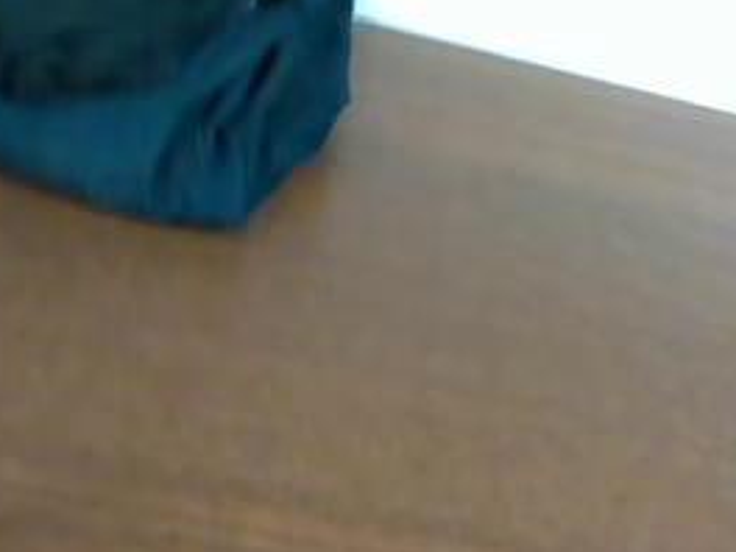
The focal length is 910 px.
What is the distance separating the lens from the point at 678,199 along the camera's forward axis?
1.552 feet

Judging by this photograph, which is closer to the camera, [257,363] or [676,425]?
[257,363]

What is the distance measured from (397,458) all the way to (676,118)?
13.91 inches

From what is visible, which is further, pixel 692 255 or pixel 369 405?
pixel 692 255

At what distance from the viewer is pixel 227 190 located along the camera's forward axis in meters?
0.350

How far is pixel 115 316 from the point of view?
313mm

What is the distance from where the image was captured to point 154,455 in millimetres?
268

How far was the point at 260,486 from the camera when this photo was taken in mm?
266

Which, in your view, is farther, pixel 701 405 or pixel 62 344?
pixel 701 405

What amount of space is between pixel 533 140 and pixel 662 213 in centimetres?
7.8

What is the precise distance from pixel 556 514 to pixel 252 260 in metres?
0.151

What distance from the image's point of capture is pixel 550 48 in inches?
22.74

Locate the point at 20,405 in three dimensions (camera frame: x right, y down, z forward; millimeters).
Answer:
(-106, 40, 271)

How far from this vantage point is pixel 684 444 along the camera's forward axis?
323mm

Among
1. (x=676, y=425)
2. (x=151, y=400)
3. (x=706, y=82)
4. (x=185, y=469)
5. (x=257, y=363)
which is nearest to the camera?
(x=185, y=469)

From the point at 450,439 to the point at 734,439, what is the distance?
11.2 cm

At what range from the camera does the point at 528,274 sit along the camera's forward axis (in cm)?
38.9

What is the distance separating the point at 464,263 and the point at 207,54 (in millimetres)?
139

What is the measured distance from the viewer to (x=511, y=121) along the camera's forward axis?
50.4 cm

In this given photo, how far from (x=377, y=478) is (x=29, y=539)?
104 mm

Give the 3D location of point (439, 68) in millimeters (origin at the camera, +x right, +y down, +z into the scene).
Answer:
(41, -120, 543)

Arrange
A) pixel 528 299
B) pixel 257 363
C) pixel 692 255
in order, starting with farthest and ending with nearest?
pixel 692 255, pixel 528 299, pixel 257 363

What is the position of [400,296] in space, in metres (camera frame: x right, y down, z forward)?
(0.012, 0.009, 0.357)
